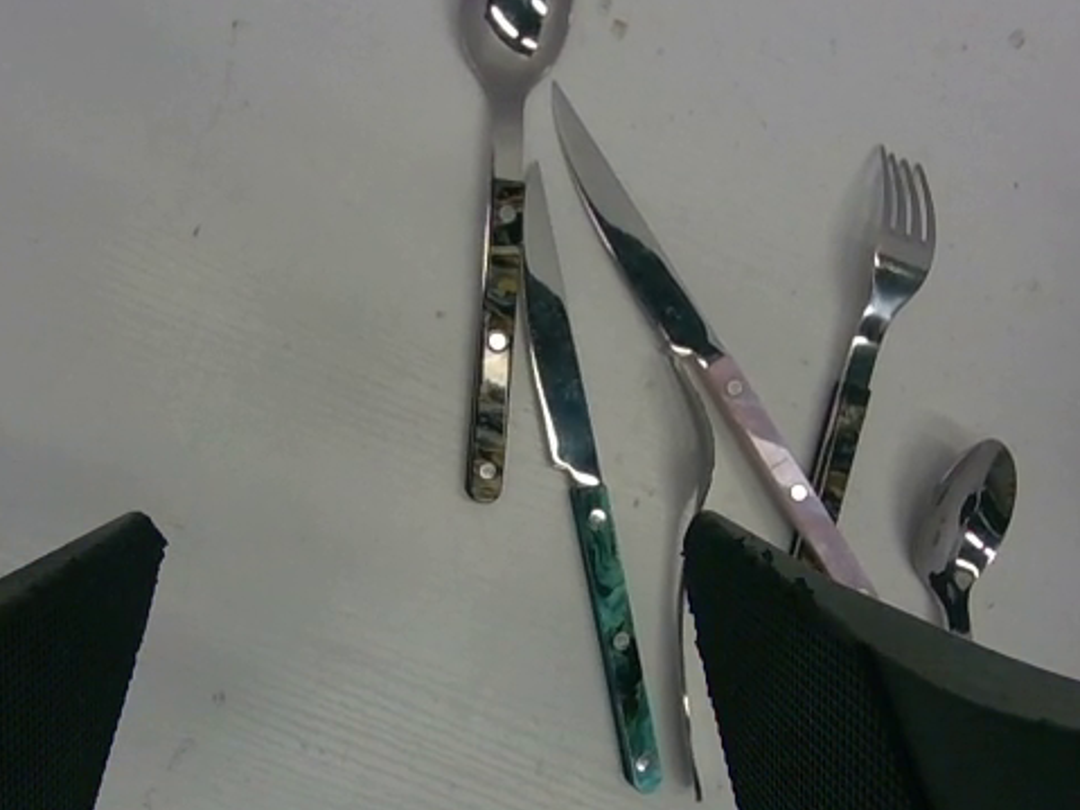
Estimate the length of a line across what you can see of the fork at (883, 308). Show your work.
Real size ≈ 14.2 cm
Edges: (842, 504), (914, 165)
Size in pixels = √((914 - 842)² + (504 - 165)²) = 347 px
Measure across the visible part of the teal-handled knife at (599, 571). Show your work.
Real size ≈ 21.2 cm
Edges: (525, 225), (646, 789)
Size in pixels = √((646 - 525)² + (789 - 225)²) = 577 px
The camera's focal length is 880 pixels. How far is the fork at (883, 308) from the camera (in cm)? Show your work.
Depth = focal length · real size / size in pixels = 880 · 14.2 / 347 = 36.0 cm
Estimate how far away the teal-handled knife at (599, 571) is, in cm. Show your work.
Depth = focal length · real size / size in pixels = 880 · 21.2 / 577 = 32.3 cm
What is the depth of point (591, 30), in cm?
33.2
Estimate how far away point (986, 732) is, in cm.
6.4
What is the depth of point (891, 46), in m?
0.36
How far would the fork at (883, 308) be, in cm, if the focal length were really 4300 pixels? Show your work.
Depth = focal length · real size / size in pixels = 4300 · 14.2 / 347 = 176.0 cm
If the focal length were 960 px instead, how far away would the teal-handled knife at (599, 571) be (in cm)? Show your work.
Depth = focal length · real size / size in pixels = 960 · 21.2 / 577 = 35.3 cm
